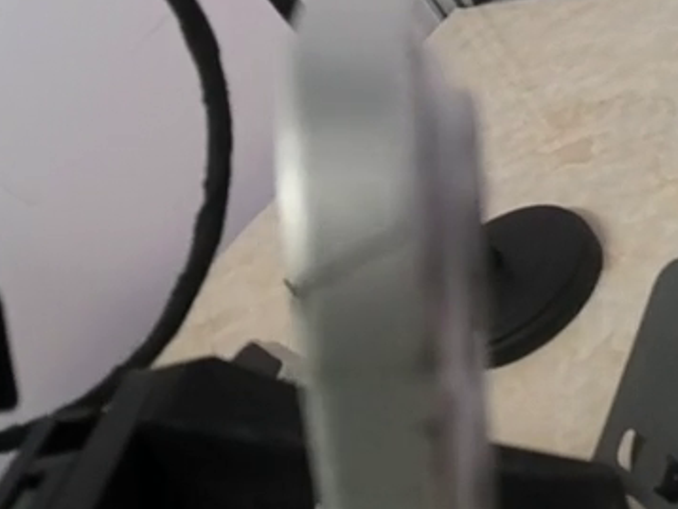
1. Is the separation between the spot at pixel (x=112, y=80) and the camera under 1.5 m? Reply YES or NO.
YES.
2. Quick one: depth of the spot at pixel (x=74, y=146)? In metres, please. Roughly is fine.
Approx. 0.82 m.
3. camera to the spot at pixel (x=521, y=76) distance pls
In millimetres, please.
Approx. 725 mm.
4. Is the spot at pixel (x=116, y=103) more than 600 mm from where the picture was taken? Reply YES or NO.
YES.
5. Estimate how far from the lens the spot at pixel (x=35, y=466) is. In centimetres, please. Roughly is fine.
Approx. 16 cm.
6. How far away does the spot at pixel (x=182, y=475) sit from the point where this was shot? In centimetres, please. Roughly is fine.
Approx. 17 cm.
